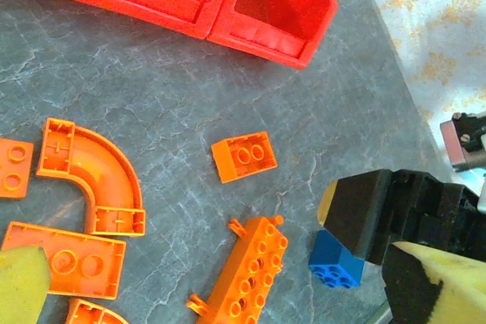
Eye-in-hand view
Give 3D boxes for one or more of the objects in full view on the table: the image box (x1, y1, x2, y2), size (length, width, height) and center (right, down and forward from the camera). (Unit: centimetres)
- orange curved track piece: [37, 118, 145, 236], [8.5, 4.7, 1.8], [-9.1, 1.2, 20.3] cm
- orange toy brick: [212, 132, 277, 183], [5.1, 3.3, 2.2], [-0.1, -0.4, 28.5] cm

